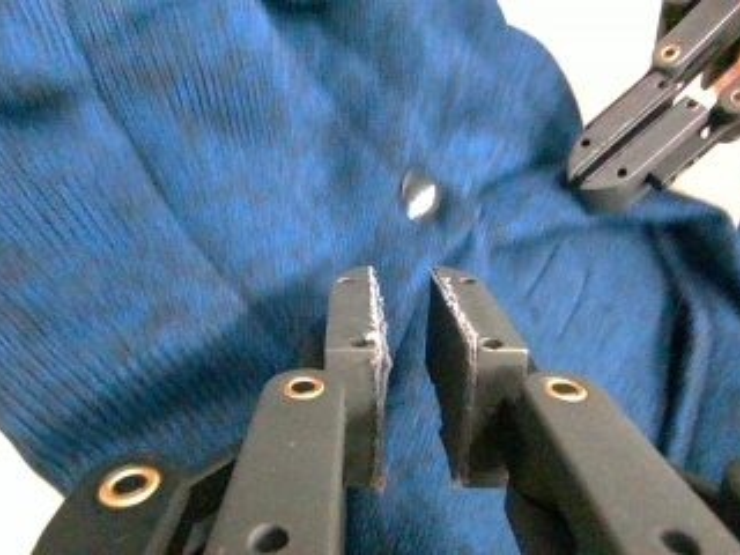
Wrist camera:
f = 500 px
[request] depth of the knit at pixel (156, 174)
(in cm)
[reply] Roughly 9.6 cm
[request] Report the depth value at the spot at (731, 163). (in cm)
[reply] Roughly 30.1 cm
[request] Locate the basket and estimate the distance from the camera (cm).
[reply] I don't see the basket anywhere in the frame.
